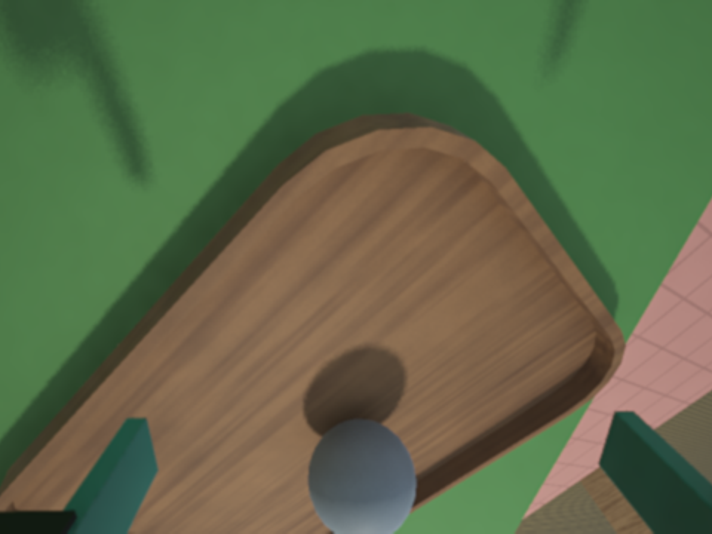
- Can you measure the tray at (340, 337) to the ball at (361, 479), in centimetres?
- about 5 centimetres
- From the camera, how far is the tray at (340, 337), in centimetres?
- about 13 centimetres
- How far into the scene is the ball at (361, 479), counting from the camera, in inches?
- about 5 inches
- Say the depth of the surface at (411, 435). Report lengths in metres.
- about 0.19 metres
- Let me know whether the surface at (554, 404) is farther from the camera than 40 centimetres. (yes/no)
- no
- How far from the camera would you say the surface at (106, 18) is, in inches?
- about 3 inches
